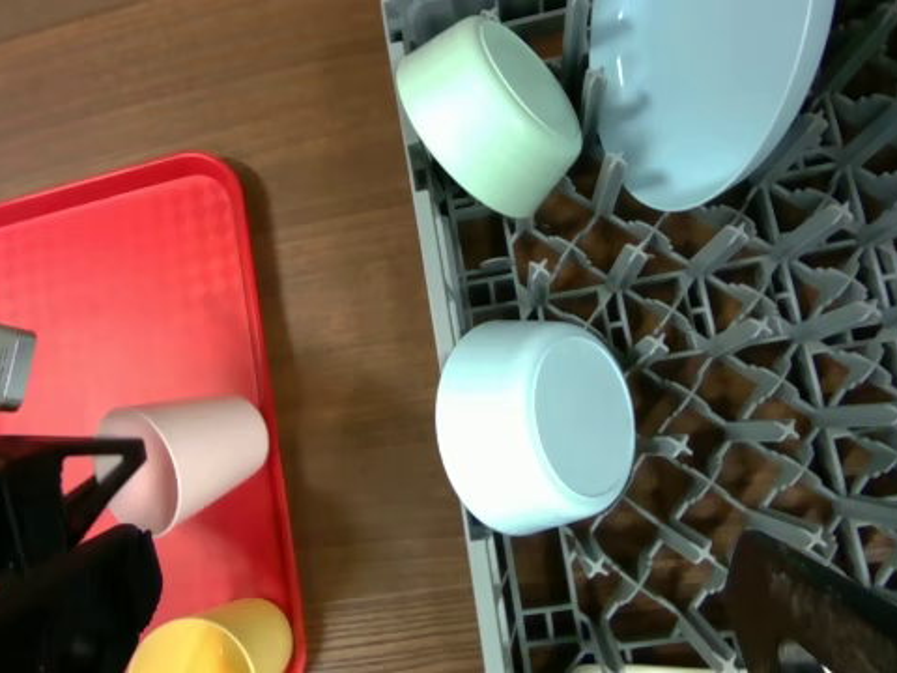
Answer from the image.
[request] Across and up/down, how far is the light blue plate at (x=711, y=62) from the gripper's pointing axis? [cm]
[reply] 14.1 centimeters right, 7.0 centimeters up
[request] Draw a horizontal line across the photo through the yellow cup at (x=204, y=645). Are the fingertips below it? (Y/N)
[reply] N
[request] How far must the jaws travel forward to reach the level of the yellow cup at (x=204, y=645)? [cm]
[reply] 18.9 centimeters
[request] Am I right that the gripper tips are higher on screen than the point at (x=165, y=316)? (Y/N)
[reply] N
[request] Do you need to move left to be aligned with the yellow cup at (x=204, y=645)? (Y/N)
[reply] Y
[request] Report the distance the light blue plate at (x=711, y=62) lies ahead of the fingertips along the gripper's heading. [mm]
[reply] 273 millimeters
